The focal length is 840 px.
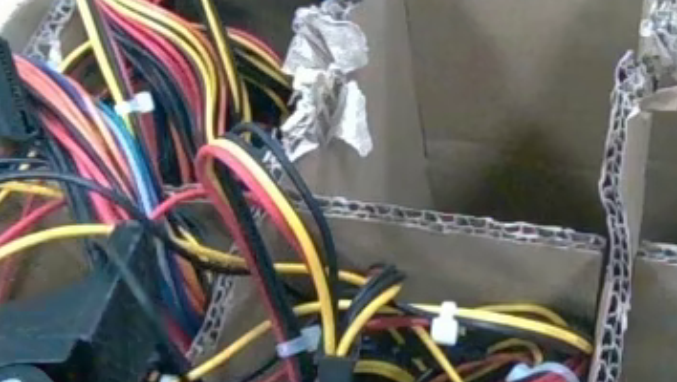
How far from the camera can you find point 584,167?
31.2 centimetres

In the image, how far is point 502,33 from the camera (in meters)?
0.275

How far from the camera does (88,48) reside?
9.32 inches

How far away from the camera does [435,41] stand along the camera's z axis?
0.286 m

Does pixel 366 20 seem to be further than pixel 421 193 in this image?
No

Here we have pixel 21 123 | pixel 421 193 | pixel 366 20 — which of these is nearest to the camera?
pixel 21 123

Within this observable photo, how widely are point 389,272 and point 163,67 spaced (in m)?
0.110

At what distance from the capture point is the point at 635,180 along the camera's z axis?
0.612ft

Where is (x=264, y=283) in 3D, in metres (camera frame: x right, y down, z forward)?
(-0.014, 0.018, 0.162)

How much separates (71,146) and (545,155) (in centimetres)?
18.9

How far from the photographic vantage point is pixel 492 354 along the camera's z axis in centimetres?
18.4

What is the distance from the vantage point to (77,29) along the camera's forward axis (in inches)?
9.41

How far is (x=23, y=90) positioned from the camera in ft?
0.631

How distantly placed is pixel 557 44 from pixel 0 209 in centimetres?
17.5

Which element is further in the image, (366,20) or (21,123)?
(366,20)

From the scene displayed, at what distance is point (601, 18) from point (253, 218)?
14.7 centimetres

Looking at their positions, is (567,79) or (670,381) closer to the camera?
(670,381)

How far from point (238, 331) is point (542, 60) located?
154 millimetres

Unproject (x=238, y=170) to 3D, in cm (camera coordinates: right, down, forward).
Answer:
(-1.8, -0.4, 15.0)

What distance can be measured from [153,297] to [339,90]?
3.53 inches

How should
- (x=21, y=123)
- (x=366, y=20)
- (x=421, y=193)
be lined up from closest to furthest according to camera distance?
(x=21, y=123), (x=366, y=20), (x=421, y=193)

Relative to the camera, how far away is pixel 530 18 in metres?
0.265

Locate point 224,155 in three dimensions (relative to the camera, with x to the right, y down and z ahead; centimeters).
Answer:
(-2.0, -0.6, 15.0)
